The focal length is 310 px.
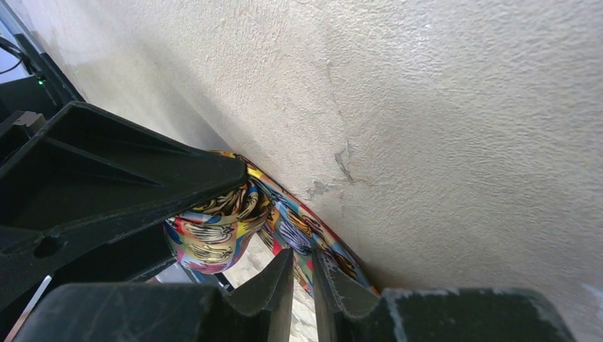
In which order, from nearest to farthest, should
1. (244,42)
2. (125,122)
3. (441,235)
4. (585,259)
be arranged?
1. (585,259)
2. (441,235)
3. (244,42)
4. (125,122)

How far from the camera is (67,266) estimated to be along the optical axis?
14.0cm

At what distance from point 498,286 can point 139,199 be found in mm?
131

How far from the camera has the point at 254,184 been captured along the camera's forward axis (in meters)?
0.153

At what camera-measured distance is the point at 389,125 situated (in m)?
0.088

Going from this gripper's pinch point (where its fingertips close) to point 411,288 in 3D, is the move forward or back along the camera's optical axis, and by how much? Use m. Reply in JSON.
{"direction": "back", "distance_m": 0.029}

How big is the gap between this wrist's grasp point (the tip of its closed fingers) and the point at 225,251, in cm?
3.7

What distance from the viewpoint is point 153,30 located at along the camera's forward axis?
0.533 feet

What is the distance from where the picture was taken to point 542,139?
0.206ft

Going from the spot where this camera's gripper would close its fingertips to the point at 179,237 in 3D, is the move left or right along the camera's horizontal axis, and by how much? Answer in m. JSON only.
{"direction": "left", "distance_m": 0.058}

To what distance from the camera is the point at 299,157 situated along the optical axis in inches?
4.97

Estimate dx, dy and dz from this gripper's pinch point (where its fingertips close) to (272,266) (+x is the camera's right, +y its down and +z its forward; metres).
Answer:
(-0.010, -0.003, -0.035)

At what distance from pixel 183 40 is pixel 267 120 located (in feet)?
0.197

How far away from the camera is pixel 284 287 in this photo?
9.5 cm

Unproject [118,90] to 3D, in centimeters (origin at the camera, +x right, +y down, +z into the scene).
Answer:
(-16.1, -7.2, 26.1)

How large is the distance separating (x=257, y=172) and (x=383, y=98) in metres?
0.084

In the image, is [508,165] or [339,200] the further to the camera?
[339,200]

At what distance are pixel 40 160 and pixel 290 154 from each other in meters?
0.097

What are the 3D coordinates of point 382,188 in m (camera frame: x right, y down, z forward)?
(0.025, 0.004, 0.102)

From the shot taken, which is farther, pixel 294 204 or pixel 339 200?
pixel 294 204

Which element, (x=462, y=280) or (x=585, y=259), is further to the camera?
(x=462, y=280)

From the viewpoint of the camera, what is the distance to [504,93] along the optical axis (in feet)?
0.208

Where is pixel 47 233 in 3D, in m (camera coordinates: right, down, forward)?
(-0.085, 0.019, 0.100)

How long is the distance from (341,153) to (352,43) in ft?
0.121

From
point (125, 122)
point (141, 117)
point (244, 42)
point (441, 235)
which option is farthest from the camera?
point (141, 117)

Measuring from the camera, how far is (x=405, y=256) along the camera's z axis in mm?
110
